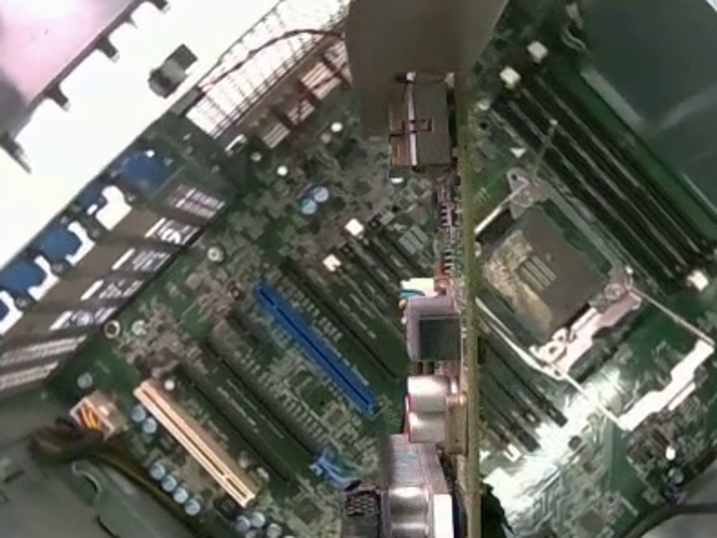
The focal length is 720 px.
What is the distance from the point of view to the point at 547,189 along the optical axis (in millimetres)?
388

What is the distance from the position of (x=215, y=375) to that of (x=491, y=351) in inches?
5.97

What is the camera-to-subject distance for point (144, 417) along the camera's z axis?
388 mm

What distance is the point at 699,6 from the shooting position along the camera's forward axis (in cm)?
24.8

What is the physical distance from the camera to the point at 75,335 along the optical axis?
0.370 m

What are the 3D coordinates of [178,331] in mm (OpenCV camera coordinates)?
(-99, 35, 396)

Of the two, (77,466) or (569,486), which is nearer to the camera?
(77,466)

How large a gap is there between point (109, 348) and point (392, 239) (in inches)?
6.58

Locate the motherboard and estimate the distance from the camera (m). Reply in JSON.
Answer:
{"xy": [260, 273], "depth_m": 0.394}

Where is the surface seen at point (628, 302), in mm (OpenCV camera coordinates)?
(144, 18, 373)

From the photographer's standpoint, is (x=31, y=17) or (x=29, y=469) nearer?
(x=29, y=469)

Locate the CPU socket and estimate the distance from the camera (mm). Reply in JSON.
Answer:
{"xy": [554, 280], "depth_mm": 386}

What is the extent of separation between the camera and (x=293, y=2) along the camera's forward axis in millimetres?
275

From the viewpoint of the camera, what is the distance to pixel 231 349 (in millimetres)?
394

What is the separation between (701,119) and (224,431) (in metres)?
0.287

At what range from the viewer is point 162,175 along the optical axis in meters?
0.288

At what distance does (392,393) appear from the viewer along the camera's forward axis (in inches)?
15.29

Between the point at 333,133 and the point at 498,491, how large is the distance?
0.216 meters
